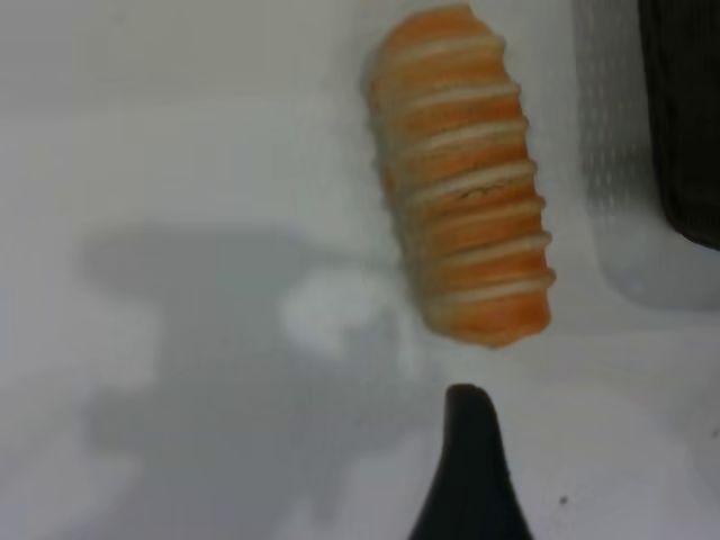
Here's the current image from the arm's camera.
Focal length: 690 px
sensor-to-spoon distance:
Can't see any spoon
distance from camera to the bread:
28.2 centimeters
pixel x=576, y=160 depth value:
33.8 centimeters
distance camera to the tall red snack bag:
Not visible
